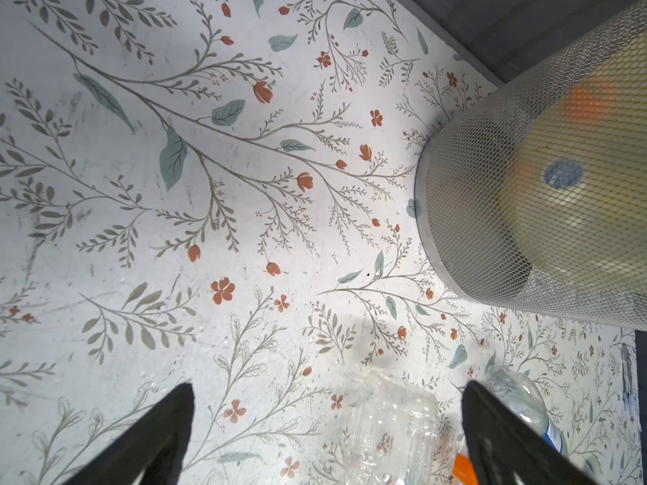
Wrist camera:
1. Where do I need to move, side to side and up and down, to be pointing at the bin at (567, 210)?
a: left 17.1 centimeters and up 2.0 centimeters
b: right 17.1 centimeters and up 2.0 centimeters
b
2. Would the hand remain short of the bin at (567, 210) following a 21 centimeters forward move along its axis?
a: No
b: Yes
a
